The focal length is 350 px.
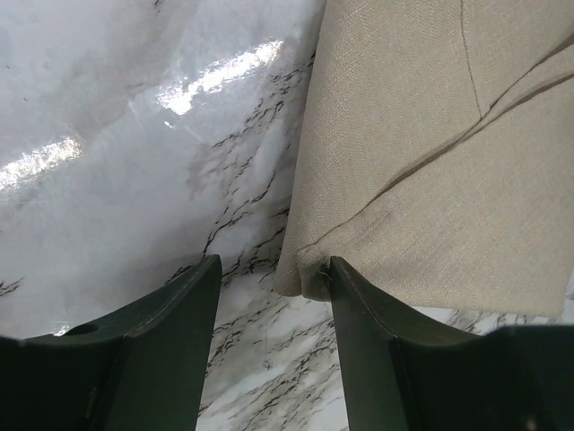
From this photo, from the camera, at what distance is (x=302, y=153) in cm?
14.7

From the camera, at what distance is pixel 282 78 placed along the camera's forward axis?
0.499 ft

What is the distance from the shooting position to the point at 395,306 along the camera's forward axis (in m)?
0.090

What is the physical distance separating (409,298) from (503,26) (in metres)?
0.160

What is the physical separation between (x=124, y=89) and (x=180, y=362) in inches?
3.89

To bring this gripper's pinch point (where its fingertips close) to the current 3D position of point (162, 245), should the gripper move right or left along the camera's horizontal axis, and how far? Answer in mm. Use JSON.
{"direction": "left", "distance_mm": 47}

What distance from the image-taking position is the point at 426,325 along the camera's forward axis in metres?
0.076

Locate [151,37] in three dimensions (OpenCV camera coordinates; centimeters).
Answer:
(-5.1, -6.7, 12.9)

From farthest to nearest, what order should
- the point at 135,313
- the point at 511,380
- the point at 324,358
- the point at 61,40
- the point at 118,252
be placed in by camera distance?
1. the point at 324,358
2. the point at 118,252
3. the point at 61,40
4. the point at 135,313
5. the point at 511,380

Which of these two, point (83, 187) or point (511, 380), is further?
point (83, 187)

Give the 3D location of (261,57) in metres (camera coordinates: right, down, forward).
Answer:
(-0.012, -0.068, 0.147)

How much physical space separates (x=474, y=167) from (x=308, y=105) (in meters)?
0.116

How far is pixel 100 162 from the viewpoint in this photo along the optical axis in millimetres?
131

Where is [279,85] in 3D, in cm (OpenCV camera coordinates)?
(-0.4, -5.8, 15.3)

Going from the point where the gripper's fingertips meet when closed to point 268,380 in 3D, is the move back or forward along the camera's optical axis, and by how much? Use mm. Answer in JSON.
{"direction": "forward", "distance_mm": 38}

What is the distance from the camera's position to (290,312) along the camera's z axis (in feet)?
0.600

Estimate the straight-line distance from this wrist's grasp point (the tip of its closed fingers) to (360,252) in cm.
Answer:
4.1

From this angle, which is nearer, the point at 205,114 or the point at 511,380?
the point at 511,380

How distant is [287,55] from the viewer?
0.495 ft

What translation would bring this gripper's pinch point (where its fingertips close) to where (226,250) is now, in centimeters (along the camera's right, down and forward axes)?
(-2.2, -0.5, 1.1)

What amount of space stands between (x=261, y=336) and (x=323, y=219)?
2.87 inches

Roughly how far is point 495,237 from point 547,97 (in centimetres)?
10.0

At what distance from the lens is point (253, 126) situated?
15.2 cm

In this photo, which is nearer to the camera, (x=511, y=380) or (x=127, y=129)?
(x=511, y=380)

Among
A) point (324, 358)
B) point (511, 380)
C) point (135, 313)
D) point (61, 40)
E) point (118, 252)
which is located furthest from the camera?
point (324, 358)

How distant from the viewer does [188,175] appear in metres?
0.146
